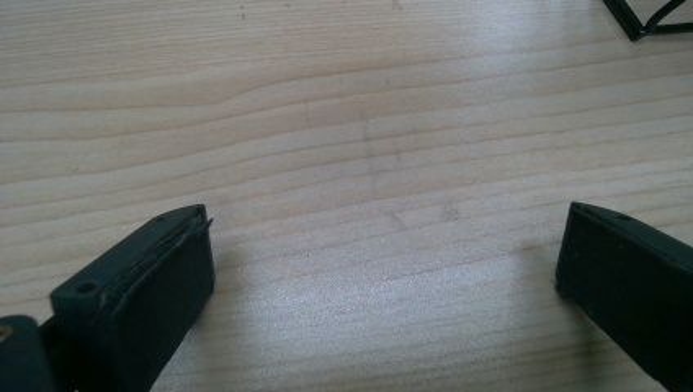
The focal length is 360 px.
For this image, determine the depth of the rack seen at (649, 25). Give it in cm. Approx. 13.5 centimetres.
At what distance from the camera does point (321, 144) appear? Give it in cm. Approx. 11.9 centimetres.
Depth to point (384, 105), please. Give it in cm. Approx. 12.5 centimetres.
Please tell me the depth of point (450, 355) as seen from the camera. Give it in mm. Approx. 91 millimetres.
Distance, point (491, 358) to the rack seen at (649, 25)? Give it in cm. Approx. 14.0 centimetres.
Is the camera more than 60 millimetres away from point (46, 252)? Yep.
